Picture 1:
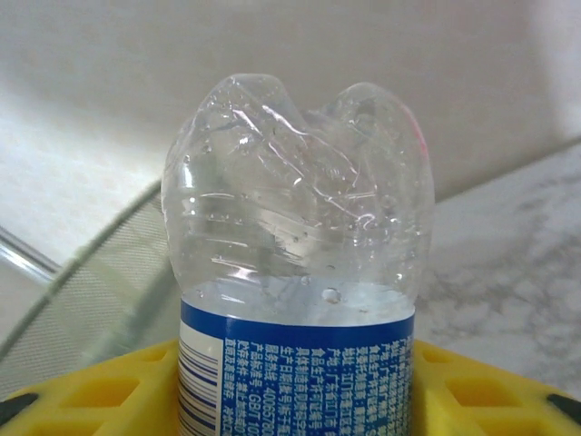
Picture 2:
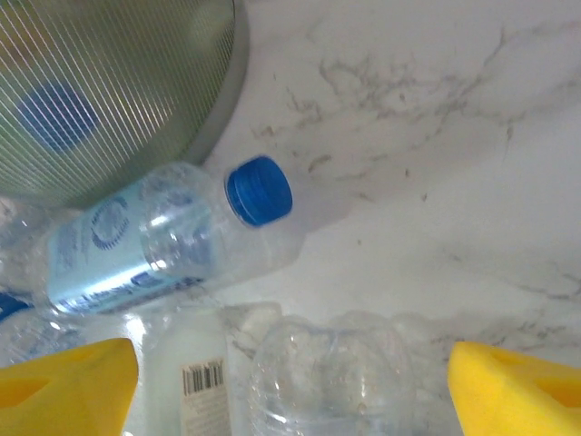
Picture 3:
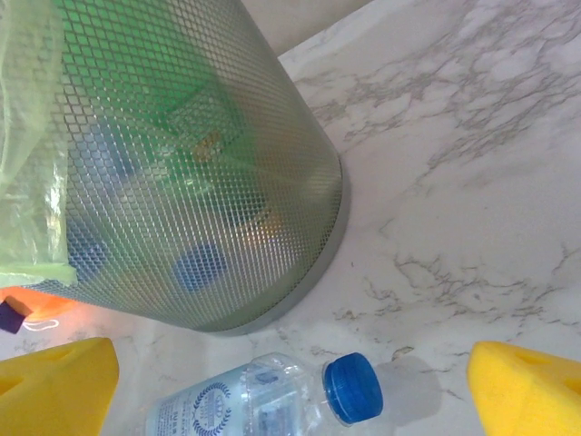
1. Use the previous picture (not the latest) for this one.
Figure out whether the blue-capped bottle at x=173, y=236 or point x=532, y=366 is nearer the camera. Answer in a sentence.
It looks like point x=532, y=366 is nearer.
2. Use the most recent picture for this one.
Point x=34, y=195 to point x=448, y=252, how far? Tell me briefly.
Roughly 218 millimetres.
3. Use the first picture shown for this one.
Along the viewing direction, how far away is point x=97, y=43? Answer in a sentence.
Point x=97, y=43 sits about 429 millimetres away.
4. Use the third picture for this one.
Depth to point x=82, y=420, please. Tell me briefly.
Estimated at 80 millimetres.
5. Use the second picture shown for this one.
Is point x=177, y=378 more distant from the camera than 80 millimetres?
Yes
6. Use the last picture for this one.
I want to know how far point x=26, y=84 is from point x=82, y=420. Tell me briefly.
~99 millimetres
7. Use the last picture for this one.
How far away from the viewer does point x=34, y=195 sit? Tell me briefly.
128 millimetres.
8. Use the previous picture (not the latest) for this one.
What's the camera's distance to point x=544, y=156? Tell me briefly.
Close to 148 millimetres.
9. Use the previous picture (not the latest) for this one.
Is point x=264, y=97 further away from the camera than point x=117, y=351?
Yes
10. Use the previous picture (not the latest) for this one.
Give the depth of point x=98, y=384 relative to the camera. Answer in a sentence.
That's 77 millimetres.
